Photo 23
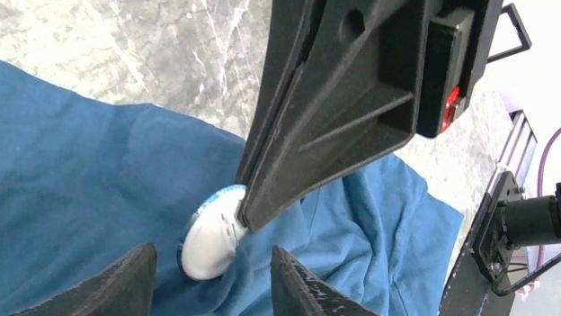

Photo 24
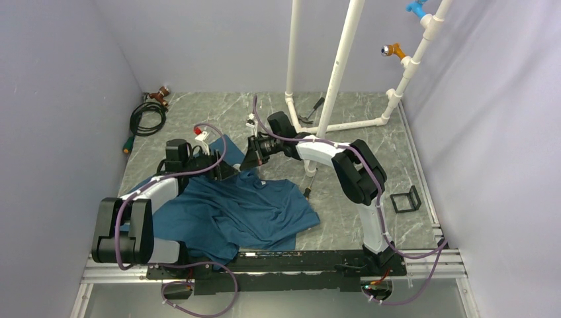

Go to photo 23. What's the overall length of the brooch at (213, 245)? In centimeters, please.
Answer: I'd say 4.1cm.
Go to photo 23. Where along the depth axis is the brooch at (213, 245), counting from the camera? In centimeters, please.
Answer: Depth: 14.9cm.
